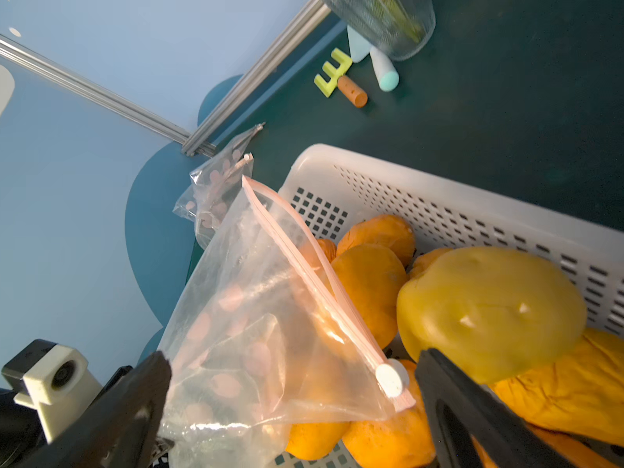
- quick q: the point at [73, 26] under 950 mm from the cam? Yes or no?
- yes
- Quick one: depth of the white perforated basket at [440, 182]?
- approximately 182 mm
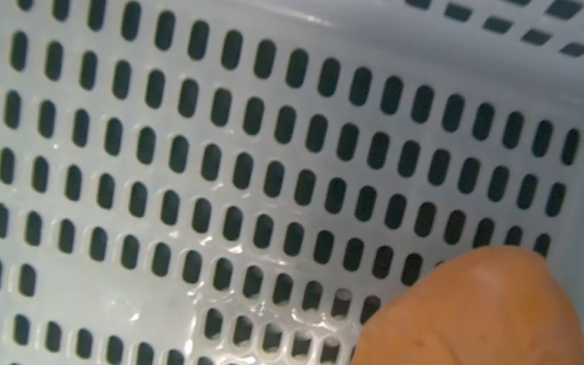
- quick q: the point at [59, 175] under 290 mm from the cam? Yes or no?
- yes
- Quick one: depth of the point at [190, 1]?
- approximately 136 mm
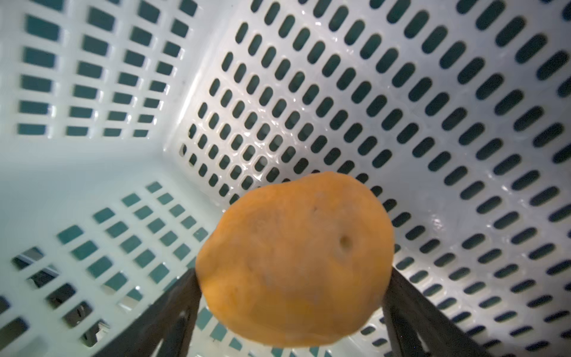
- quick q: the orange potato at [293, 259] under 40 mm from the cam? Yes or no?
- no
- Quick one: depth of the point at [462, 181]?
- approximately 98 mm
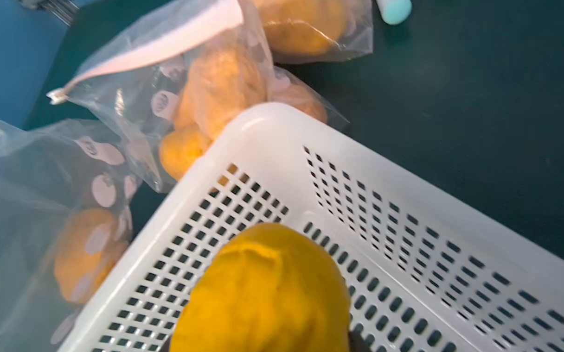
- quick q: the yellow potato at [260, 302] under 40 mm from the cam? Yes or no?
- no
- Quick one: depth of the point at [381, 304]?
- approximately 234 mm
